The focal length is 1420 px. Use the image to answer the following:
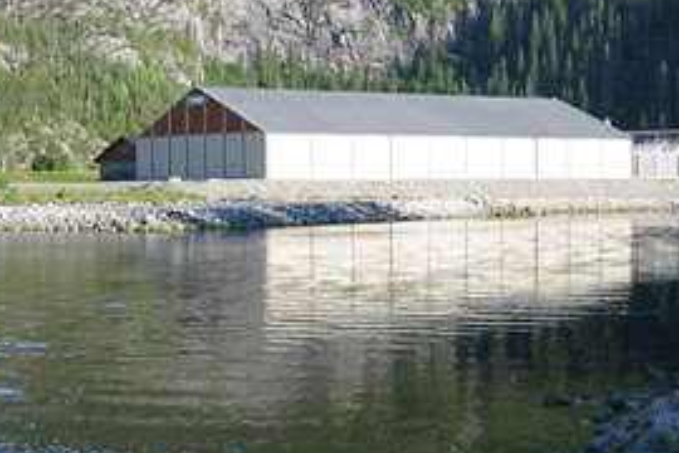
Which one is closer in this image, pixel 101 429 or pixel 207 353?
pixel 101 429

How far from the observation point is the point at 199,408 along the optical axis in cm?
1940

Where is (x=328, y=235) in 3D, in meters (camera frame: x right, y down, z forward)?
(-0.52, 0.40, 63.08)

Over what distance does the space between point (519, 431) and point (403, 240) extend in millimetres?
41454

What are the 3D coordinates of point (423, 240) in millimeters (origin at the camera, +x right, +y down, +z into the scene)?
(3478, 584, 59351)

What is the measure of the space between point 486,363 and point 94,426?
802 centimetres

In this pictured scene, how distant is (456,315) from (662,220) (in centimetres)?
5282

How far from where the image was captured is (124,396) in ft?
66.9

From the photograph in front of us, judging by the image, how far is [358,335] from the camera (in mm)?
27524

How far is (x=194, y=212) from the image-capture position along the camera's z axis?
70.9 m

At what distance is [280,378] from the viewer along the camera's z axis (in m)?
22.2

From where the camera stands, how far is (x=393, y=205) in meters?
80.0

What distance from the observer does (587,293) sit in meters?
36.5

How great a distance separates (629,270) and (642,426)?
27754mm

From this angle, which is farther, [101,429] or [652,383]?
[652,383]

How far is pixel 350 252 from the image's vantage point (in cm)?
5175

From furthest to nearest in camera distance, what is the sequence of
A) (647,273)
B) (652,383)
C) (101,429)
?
(647,273), (652,383), (101,429)

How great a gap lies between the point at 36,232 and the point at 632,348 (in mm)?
43629

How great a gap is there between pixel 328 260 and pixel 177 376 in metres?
25.7

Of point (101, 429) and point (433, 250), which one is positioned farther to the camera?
point (433, 250)

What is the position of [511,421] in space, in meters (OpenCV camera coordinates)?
(2.22, 2.53, 18.53)

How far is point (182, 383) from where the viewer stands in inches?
852

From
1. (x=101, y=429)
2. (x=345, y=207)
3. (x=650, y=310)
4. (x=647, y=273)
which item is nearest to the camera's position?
(x=101, y=429)
